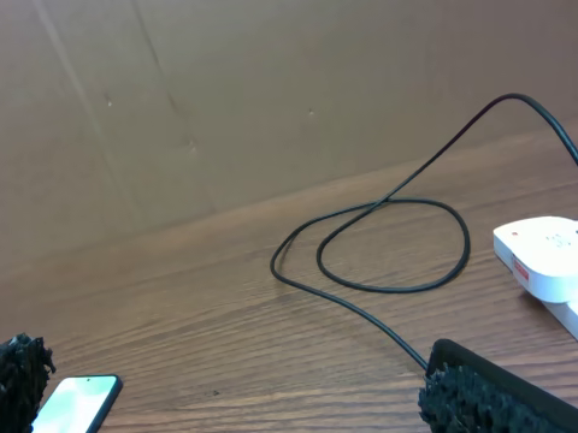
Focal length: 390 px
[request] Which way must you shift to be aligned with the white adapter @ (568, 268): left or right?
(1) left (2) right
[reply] (2) right
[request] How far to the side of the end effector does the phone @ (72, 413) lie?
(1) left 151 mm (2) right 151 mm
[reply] (1) left 151 mm
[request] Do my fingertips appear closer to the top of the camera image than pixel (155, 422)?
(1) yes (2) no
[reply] (1) yes
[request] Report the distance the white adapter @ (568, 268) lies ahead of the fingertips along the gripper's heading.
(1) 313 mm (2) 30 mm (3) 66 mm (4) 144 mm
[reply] (4) 144 mm
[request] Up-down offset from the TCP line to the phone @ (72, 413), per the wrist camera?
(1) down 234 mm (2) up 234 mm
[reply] (1) down 234 mm
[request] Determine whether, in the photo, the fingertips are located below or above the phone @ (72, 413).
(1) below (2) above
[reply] (2) above
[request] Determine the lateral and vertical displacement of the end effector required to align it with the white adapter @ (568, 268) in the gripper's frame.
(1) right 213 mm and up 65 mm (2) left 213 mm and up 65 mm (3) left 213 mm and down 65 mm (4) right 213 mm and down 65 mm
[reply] (4) right 213 mm and down 65 mm
